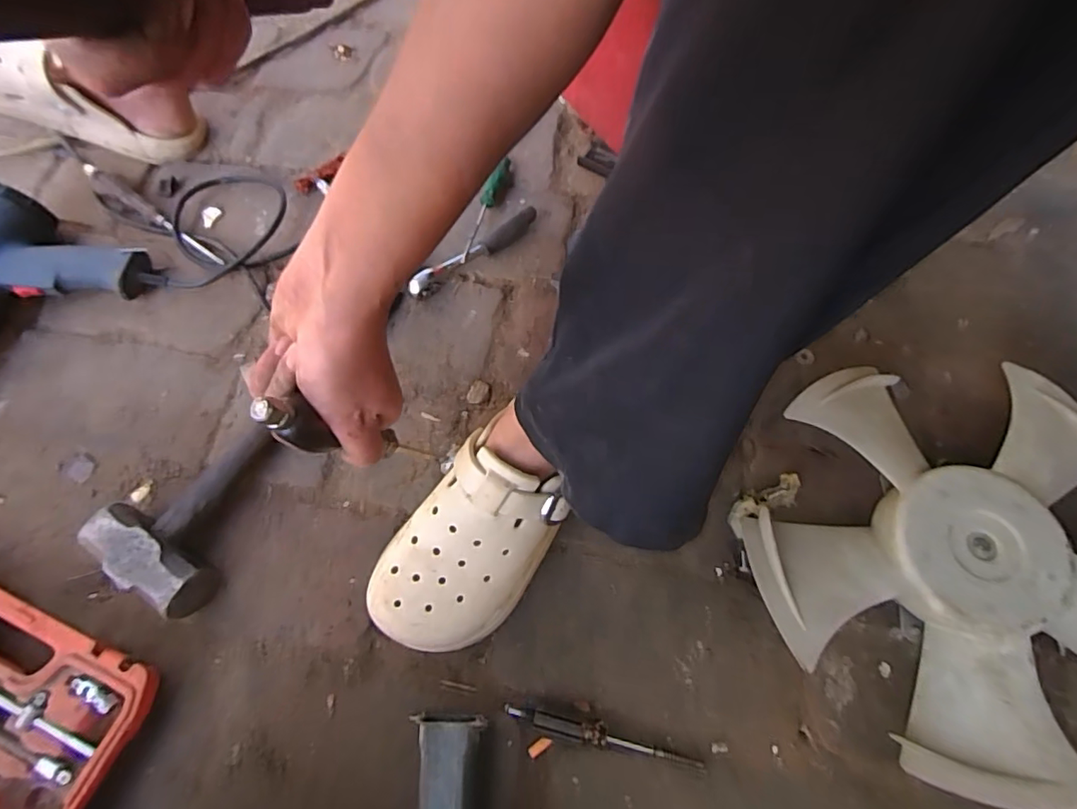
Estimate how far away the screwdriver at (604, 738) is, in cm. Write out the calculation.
Opposite edges: (514, 719), (701, 761)
Real span across the line of sight ≈ 13.8 cm
Span in the image = √((701 − 514)² + (761 − 719)²) = 192 px
Focal length ≈ 550 px
Distance = focal length × real span / span in the image = 550 × 13.8 / 192 = 39.5 cm
